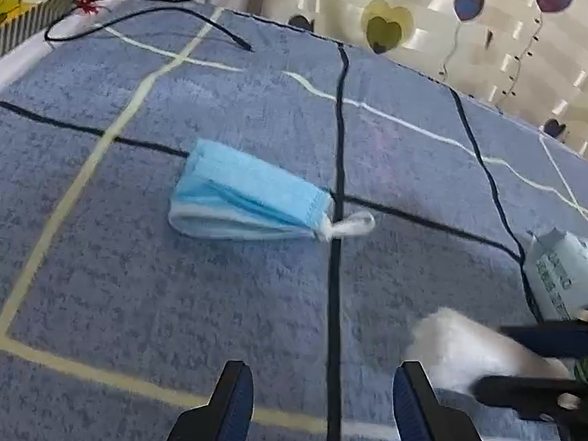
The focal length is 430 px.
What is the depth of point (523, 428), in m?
0.225
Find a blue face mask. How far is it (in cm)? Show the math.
Location: (226, 195)
Opposite edges: (179, 180), (331, 239)
Size in the image = √((331 - 179)² + (239 - 180)²) = 163 px
Actual size ≈ 9.4 cm
Depth = focal length × actual size / size in the image = 430 × 9.4 / 163 = 24.8 cm
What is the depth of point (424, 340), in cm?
18.1
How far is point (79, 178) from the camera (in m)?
0.225
